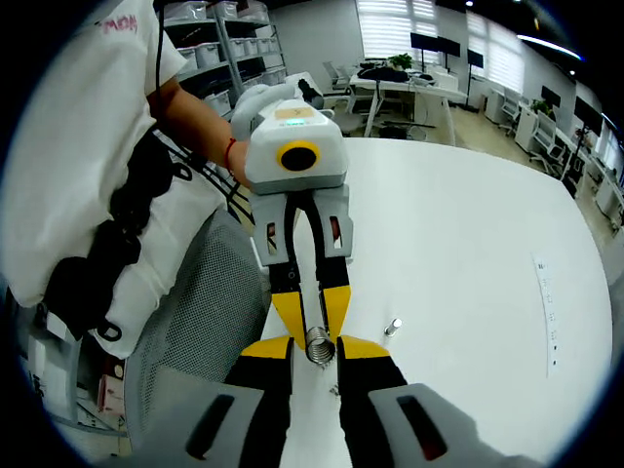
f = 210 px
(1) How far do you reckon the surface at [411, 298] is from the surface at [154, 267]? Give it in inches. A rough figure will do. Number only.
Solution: 14
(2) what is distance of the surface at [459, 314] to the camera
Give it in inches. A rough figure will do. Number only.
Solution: 10
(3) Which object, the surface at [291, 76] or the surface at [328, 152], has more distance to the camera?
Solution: surface at [291, 76]
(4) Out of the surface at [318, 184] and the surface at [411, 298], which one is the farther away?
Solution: surface at [411, 298]
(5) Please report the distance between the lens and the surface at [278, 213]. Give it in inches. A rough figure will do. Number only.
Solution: 6
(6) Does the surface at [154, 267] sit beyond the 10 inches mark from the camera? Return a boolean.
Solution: False
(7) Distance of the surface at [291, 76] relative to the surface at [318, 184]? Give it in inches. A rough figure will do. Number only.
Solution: 76
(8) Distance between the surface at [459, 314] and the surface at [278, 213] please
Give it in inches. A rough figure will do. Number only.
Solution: 13
